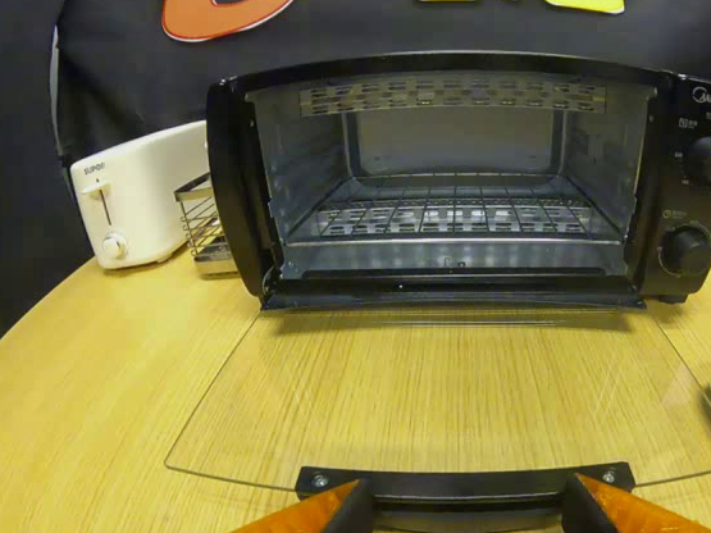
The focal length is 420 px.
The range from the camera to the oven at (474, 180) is 40.1 cm.
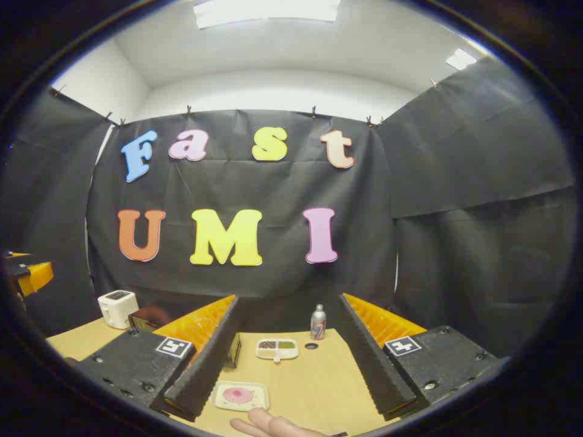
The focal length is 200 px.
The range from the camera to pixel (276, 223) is 96.1 cm.
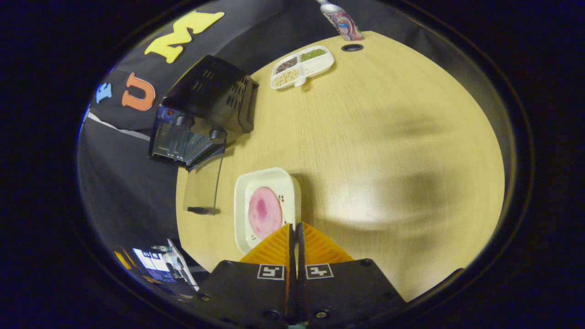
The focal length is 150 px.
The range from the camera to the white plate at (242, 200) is 22.9 cm.
